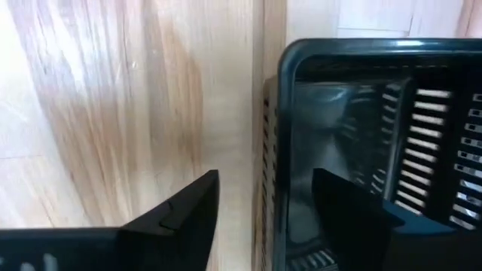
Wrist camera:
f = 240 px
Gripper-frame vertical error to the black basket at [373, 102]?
28 mm up
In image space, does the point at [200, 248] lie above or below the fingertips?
Below
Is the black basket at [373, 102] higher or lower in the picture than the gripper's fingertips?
Higher
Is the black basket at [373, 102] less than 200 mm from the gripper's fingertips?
Yes
